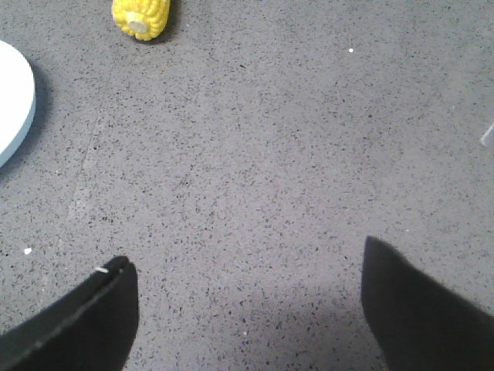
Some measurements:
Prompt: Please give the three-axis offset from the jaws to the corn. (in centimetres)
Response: left 10.0 centimeters, then up 8.3 centimeters, then forward 28.1 centimeters

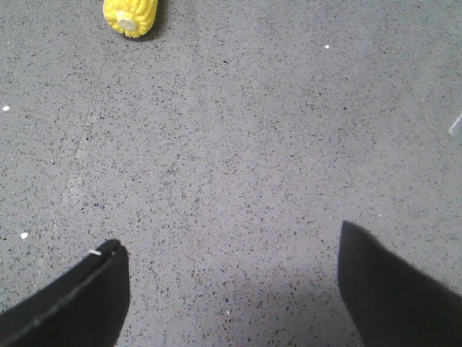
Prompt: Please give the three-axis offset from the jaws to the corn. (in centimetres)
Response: left 10.1 centimeters, then up 8.3 centimeters, then forward 28.0 centimeters

